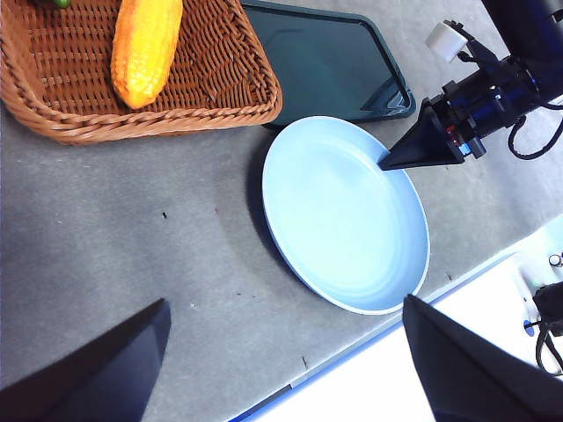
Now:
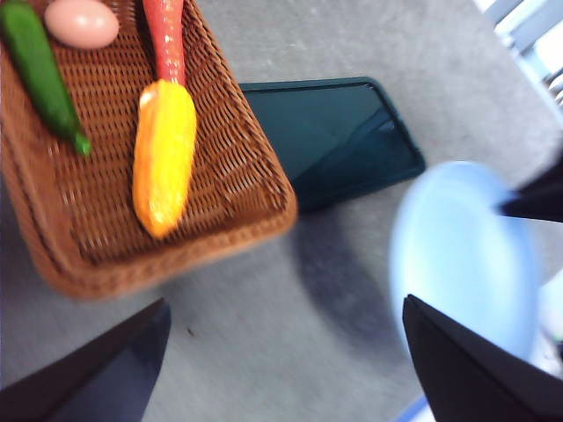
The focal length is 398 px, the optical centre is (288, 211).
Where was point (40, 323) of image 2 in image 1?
[4, 180]
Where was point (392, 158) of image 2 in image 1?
[383, 95]
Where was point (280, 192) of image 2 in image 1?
[266, 87]
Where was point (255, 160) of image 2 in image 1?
[242, 54]
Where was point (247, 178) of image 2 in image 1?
[232, 72]
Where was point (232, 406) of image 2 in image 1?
[205, 292]
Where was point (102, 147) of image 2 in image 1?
[83, 25]
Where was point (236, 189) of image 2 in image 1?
[220, 86]
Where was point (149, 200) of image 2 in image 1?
[127, 67]
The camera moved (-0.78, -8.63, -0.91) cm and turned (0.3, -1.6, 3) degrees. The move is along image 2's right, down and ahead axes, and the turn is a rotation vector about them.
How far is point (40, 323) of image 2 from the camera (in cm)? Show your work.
In image 1: (4, 180)
Lens distortion: small
Without the rotation = (4, 180) rotated by (-0.3, 1.6, -3) degrees = (19, 197)
Shift in y = 197 − 323 = -126 px
Pixels from centre = 197 − 211 = -14 px
Depth = (focal length × move down − pixels from centre × move ahead) / shift = (398 × (-8.63) − (-14) × (-0.91)) / (-126) = (-3434.74 − 12.74) / (-126) = -3447.48 / (-126) = 27.4 cm
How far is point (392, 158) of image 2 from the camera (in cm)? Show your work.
In image 1: (383, 95)
Lens distortion: small
Without the rotation = (383, 95) rotated by (-0.3, 1.6, -3) degrees = (388, 91)
Shift in y = 91 − 158 = -67 px
Pixels from centre = 91 − 211 = -120 px
Depth = (focal length × move down − pixels from centre × move ahead) / shift = (398 × (-8.63) − (-120) × (-0.91)) / (-67) = (-3434.74 − 109.2) / (-67) = -3543.94 / (-67) = 52.9 cm
